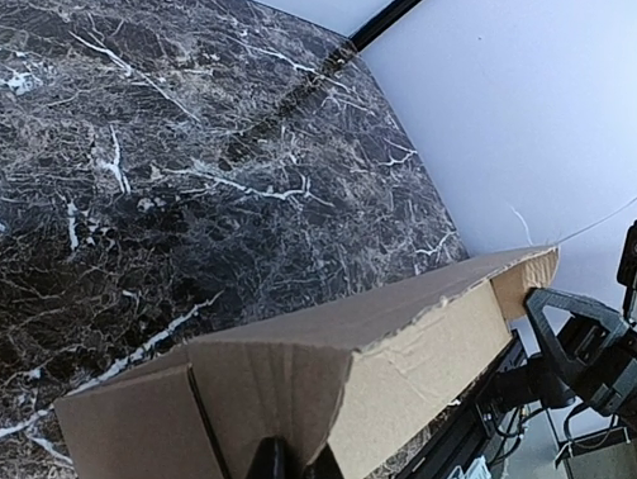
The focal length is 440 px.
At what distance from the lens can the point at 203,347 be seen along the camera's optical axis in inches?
4.31

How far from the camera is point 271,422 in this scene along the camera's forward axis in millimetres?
92

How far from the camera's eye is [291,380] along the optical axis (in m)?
0.088

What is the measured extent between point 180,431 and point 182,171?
30.8cm

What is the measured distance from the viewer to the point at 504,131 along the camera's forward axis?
787mm

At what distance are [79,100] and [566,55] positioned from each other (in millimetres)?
808

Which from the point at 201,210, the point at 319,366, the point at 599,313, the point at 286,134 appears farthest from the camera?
the point at 286,134

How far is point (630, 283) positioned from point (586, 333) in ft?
0.188

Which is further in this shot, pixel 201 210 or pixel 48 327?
pixel 201 210

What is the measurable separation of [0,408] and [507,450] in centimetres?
65.8

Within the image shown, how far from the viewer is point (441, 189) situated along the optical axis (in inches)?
34.84

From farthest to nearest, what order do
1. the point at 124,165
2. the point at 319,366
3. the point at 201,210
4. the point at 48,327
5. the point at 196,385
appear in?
the point at 201,210
the point at 124,165
the point at 48,327
the point at 196,385
the point at 319,366

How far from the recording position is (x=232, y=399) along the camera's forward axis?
0.101 m

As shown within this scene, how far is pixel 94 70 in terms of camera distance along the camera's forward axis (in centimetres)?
35.6

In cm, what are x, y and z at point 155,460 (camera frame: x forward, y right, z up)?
(13.1, -5.6, -7.8)

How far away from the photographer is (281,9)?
0.741 m

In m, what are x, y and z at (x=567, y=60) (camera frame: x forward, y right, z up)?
(0.686, 0.480, 0.333)

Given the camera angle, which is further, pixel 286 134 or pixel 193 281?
pixel 286 134

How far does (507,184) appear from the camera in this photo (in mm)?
796

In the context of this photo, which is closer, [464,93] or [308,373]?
[308,373]

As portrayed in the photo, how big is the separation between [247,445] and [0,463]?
0.203m

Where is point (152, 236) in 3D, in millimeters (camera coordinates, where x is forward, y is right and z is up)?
(334, -134, 2)

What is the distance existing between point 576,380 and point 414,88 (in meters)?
0.758
